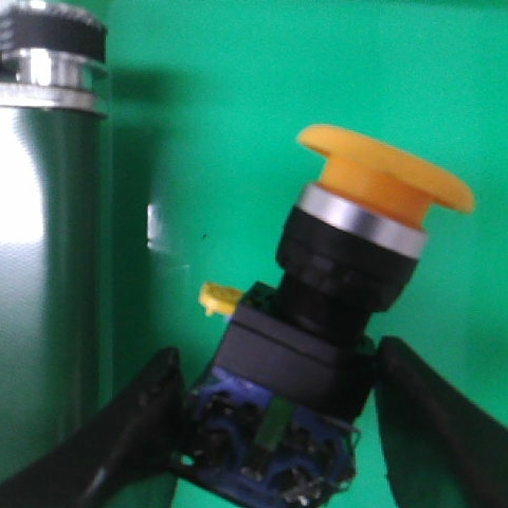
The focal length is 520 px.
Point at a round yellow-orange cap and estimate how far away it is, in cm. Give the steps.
Location: (380, 177)
Edges: (303, 144), (459, 211)
Span in pixels = sqrt((459 - 303)^2 + (211 - 144)^2) = 170 px
True span: about 3.7 cm
Depth = focal length * true span / span in pixels = 520 * 3.7 / 170 = 11.3 cm
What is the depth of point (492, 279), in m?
0.23
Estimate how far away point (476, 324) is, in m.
0.23
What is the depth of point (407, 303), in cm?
22.7
